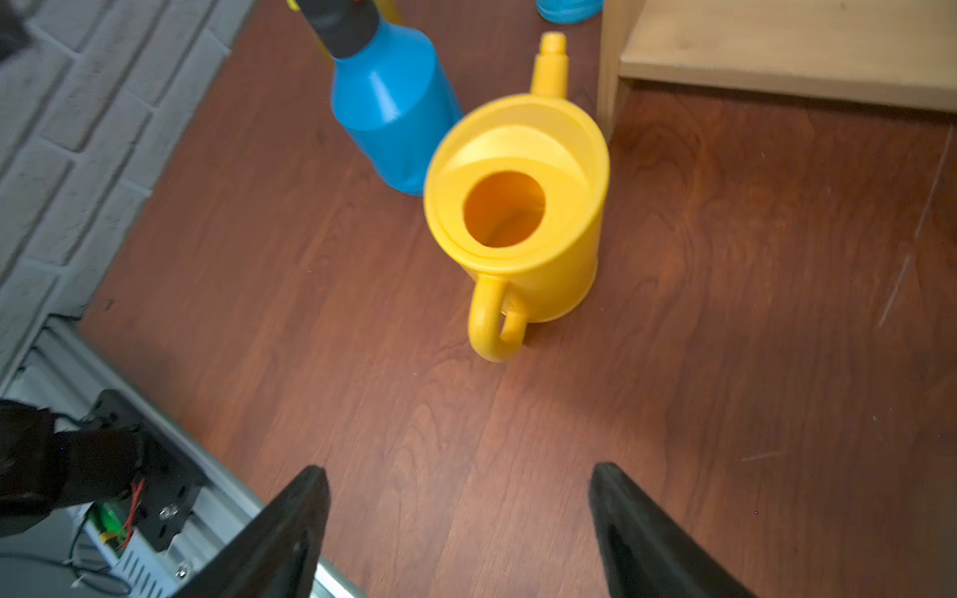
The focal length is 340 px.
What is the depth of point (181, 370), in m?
0.386
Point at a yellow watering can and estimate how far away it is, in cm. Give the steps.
Location: (516, 179)
Edge pixels: (431, 230), (608, 166)
Apparent size = sqrt((608 - 431)^2 + (230 - 166)^2) = 188 px
Physical size ≈ 9.9 cm
Distance from the camera = focal length * physical size / apparent size = 340 * 9.9 / 188 = 17.9 cm
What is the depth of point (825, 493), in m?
0.195
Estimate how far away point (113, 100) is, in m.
0.487
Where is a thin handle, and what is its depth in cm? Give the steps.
Location: (496, 343)
Edge pixels: (489, 360), (506, 280)
Apparent size = sqrt((506 - 489)^2 + (360 - 280)^2) = 82 px
Physical size ≈ 4.4 cm
Distance from the camera = focal length * physical size / apparent size = 340 * 4.4 / 82 = 18.2 cm
